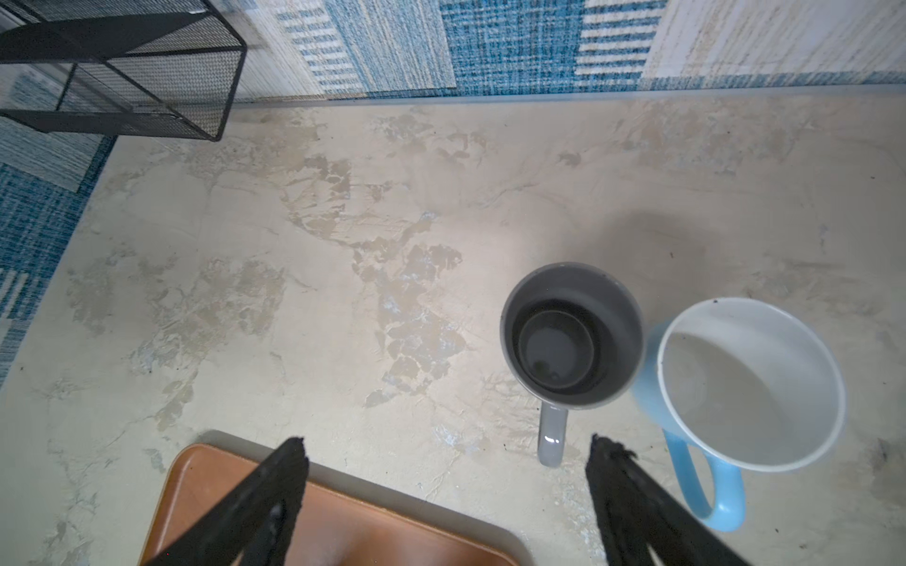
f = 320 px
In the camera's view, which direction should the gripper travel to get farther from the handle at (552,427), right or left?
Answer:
Left
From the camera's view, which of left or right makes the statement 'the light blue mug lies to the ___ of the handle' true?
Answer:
Right
